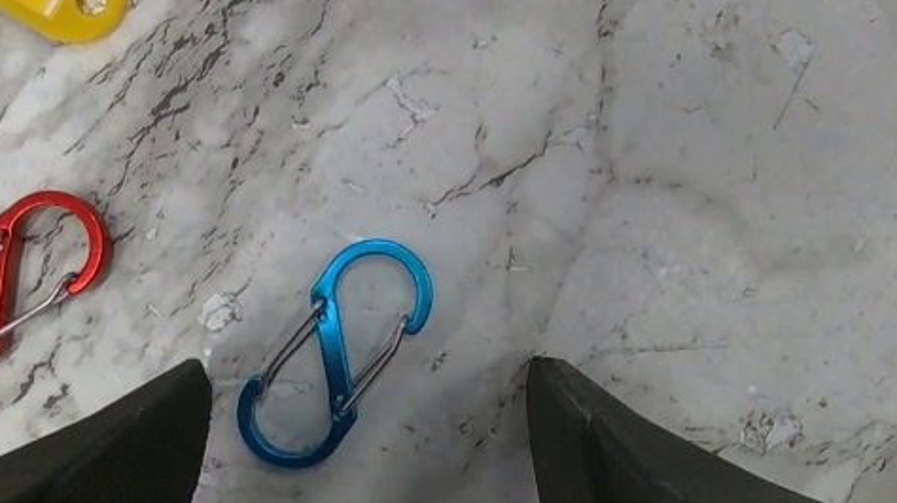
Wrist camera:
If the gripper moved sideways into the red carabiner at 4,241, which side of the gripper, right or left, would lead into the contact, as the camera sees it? Left.
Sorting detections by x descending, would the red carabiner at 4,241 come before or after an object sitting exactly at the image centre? After.
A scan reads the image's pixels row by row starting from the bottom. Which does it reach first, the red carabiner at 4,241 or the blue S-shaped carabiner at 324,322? The blue S-shaped carabiner.
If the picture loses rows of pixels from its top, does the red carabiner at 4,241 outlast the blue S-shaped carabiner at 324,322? No.
